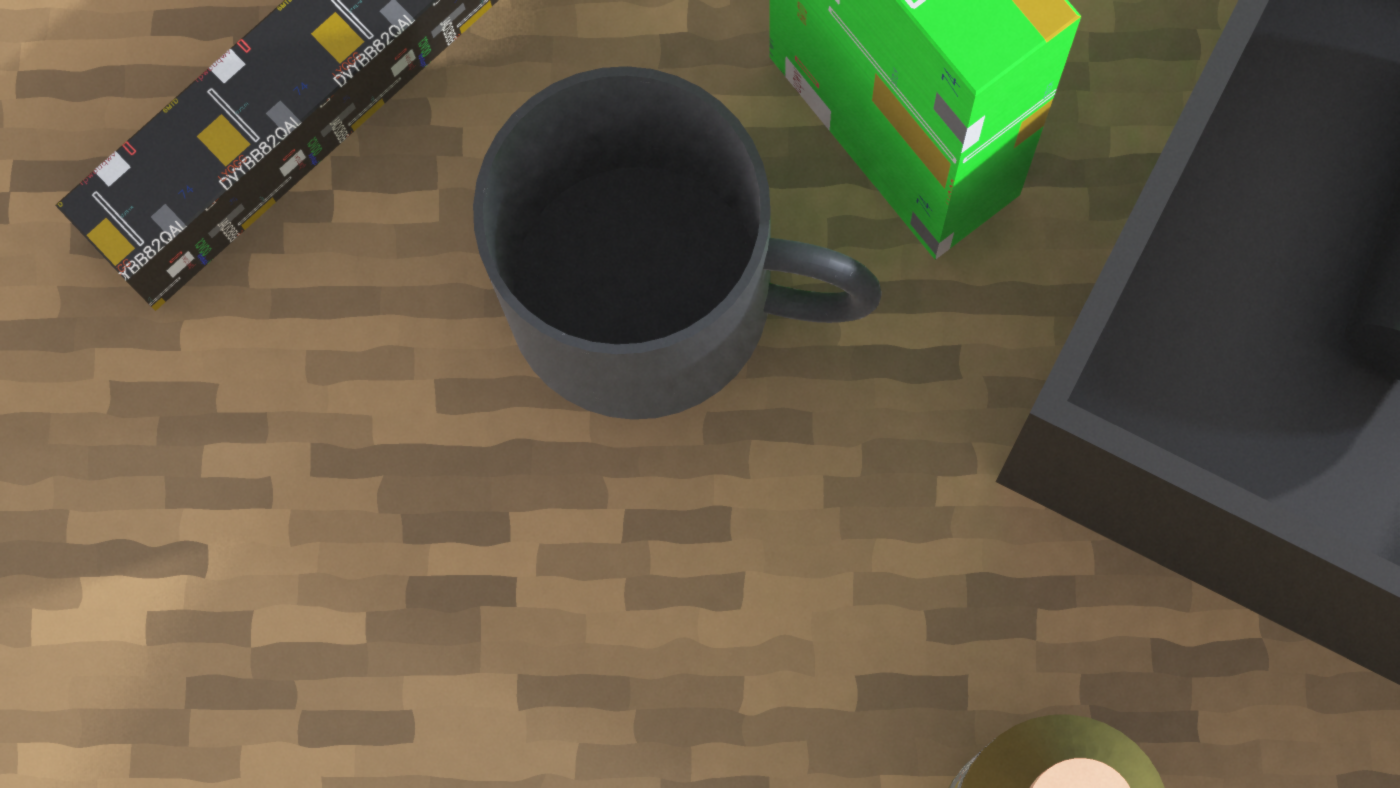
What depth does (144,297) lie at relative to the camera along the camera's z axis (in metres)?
0.90

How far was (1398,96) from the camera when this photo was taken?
0.92 metres

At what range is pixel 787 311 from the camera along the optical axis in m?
0.88

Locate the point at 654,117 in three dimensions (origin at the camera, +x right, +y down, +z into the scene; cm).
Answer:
(-1.5, -8.8, 85.7)

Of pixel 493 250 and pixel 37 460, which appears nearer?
pixel 493 250

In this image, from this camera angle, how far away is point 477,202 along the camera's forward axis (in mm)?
812

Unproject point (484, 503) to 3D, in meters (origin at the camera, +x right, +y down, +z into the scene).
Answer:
(-0.072, 0.037, 0.898)

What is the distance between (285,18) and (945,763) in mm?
327

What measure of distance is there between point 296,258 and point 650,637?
0.583ft

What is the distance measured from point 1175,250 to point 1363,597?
0.16 metres

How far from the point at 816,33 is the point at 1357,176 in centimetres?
20.1

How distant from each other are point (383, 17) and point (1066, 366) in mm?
263

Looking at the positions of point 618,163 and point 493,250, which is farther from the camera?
point 618,163

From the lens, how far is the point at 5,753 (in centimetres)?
88.5

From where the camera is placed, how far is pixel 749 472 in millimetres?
898

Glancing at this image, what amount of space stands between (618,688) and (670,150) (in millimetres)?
179

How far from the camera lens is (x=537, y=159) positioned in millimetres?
863

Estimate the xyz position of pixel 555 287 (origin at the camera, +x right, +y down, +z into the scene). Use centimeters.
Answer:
(-4.9, -3.6, 90.8)

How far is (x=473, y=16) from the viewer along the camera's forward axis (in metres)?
0.93

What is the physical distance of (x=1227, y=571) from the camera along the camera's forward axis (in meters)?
0.85
